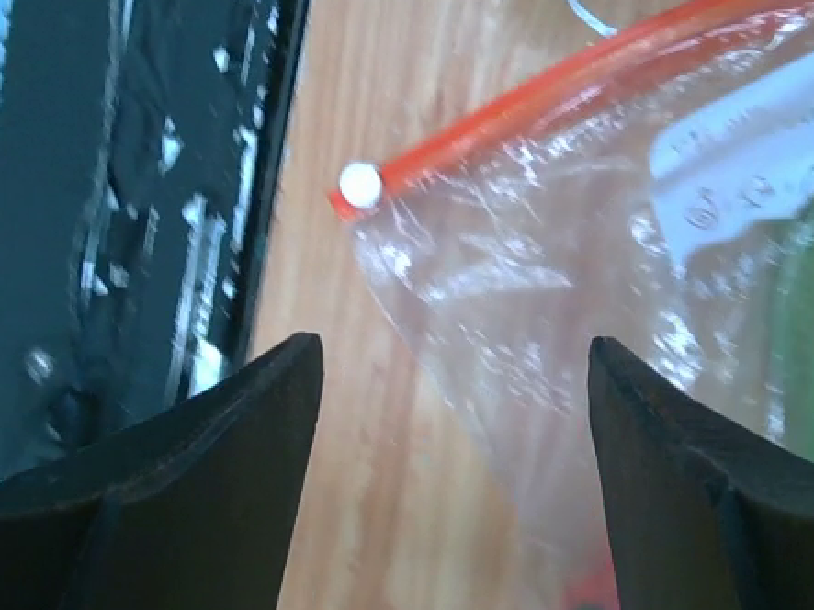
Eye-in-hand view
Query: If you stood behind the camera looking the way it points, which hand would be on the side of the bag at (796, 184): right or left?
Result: Right
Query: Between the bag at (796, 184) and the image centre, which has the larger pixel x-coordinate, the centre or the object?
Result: The object
